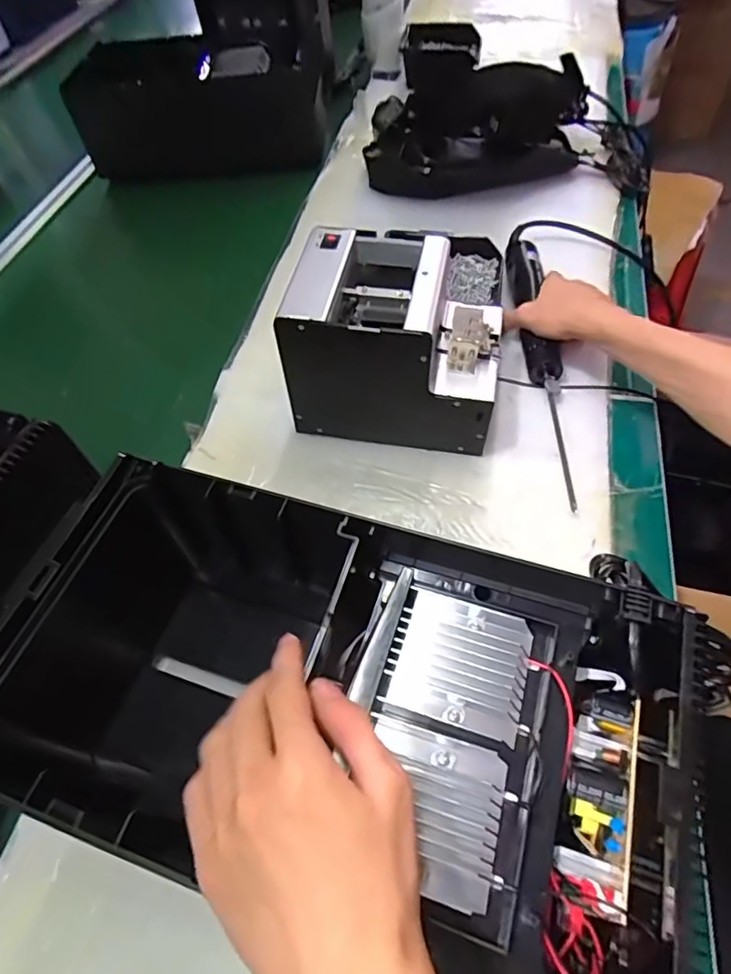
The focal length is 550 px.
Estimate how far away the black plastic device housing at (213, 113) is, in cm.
83.8
